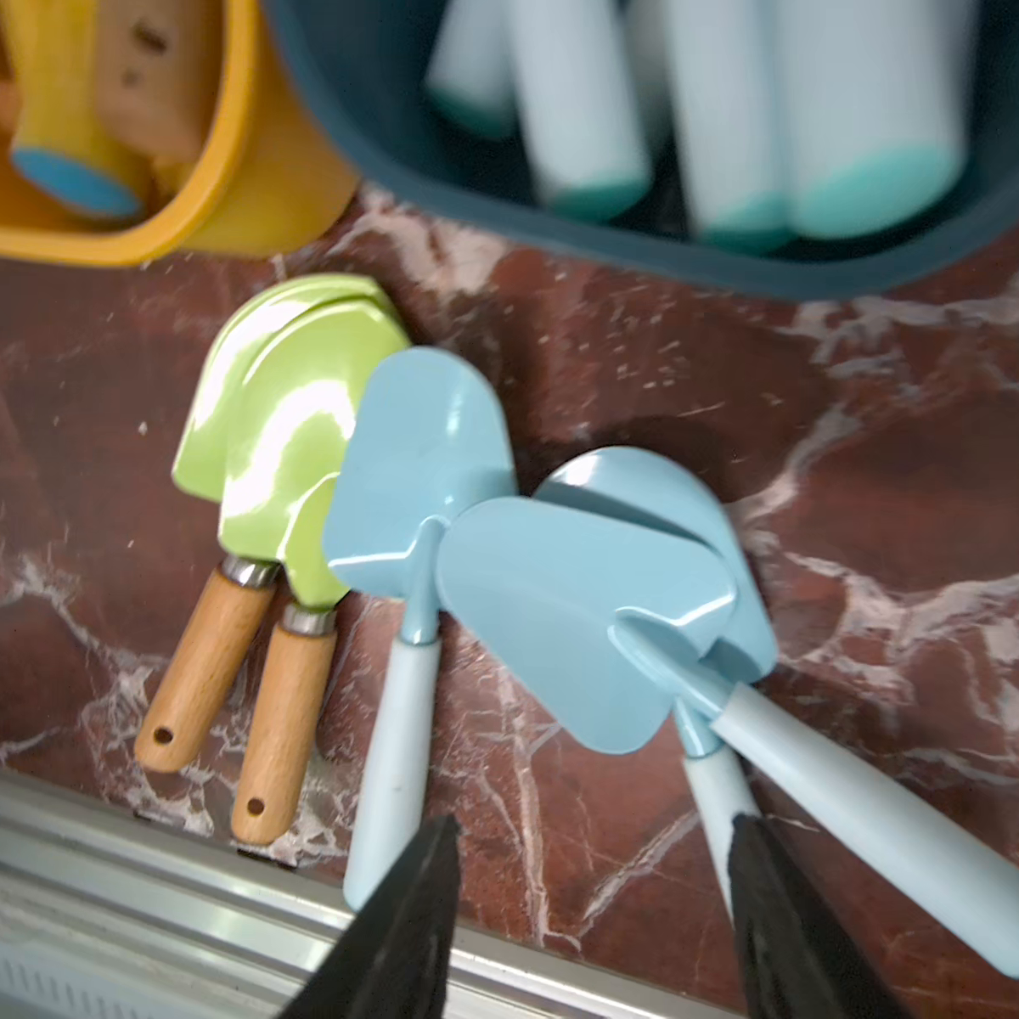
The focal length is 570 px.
right or left: where does the light wooden handle at 232,606 have to go to get to the white handle at 396,755?
Answer:
right
To put the white handle at 396,755 at the light blue shovel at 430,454, which way in the frame must it move? Answer with up or down.
Answer:
up
Is the light wooden handle at 232,606 found to the left or right of the light blue shovel in this wrist-cam image?
Answer:
left
